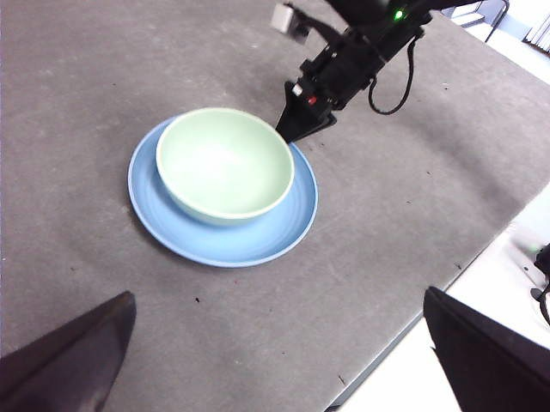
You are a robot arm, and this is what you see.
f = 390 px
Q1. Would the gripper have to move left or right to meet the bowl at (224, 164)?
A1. I'd say left.

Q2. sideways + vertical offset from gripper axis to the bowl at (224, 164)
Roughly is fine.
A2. Go 0.07 m left and 0.04 m down.

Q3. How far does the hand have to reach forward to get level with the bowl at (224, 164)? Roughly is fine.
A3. Around 0.35 m forward.

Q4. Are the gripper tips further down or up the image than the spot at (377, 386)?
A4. In the image, the gripper tips appear further up.

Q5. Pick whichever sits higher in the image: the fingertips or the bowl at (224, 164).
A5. The bowl at (224, 164) is higher in the image.

